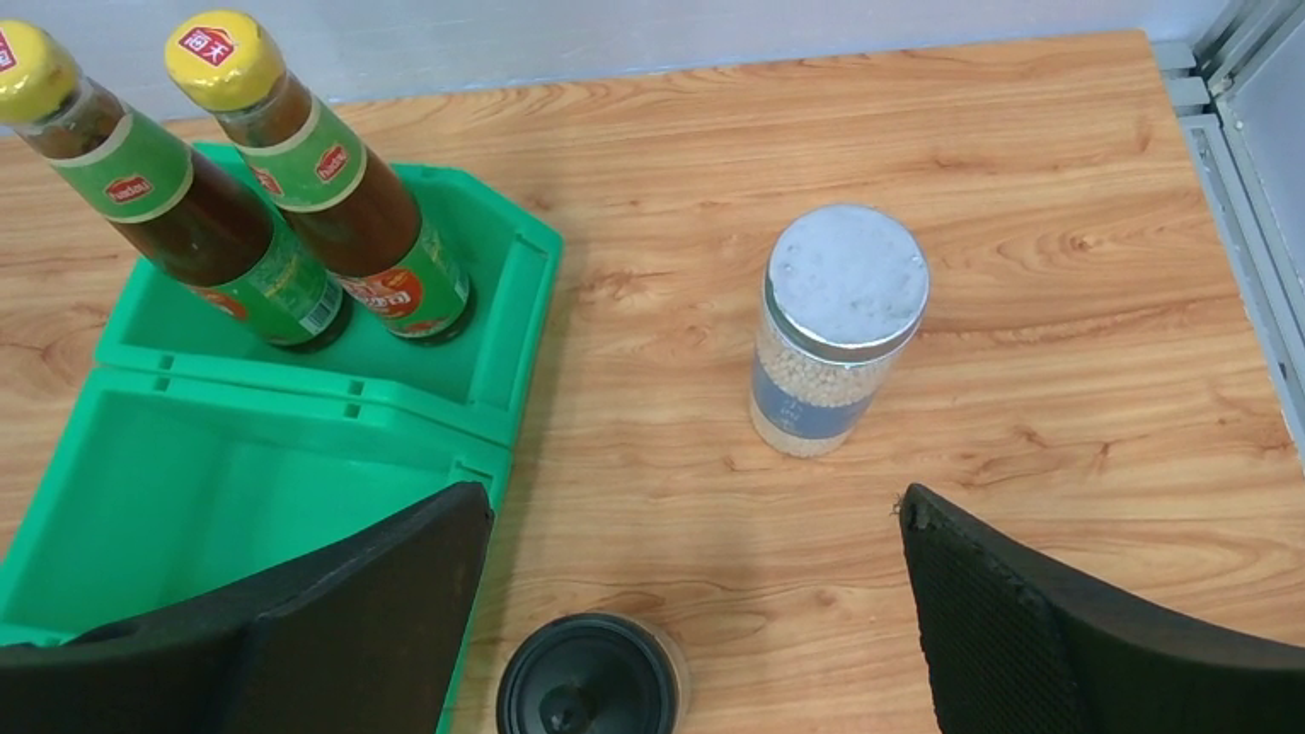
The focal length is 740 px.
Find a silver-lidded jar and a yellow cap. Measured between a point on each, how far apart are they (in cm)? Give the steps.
Silver-lidded jar: at (845, 285), depth: about 25.4 cm
Yellow cap: at (224, 55), depth: about 23.3 cm
Gap in the image plane: about 21.5 cm
Depth gap = 25.4 - 23.3 = 2.1 cm
Straight-line distance = sqrt(gap in the image plane^2 + depth gap^2) = sqrt(21.5^2 + 2.1^2) = 21.6 cm
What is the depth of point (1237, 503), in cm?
37.7
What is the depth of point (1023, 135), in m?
0.45
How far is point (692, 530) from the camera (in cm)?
37.7
